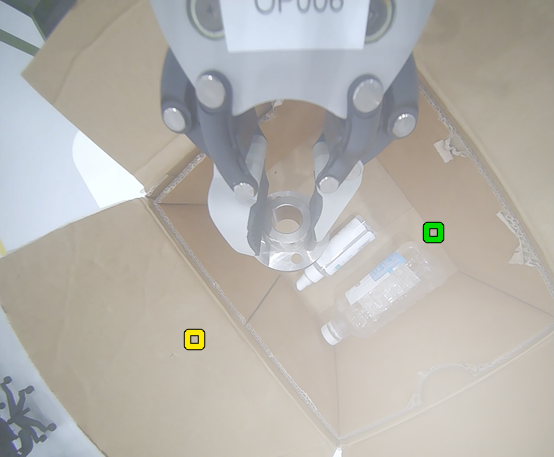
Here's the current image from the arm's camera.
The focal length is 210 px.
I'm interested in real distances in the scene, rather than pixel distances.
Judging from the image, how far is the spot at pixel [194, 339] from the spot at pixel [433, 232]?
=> Somewhere around 31.8 centimeters.
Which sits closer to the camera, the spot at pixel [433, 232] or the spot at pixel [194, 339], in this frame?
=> Pretty sure it's the spot at pixel [194, 339].
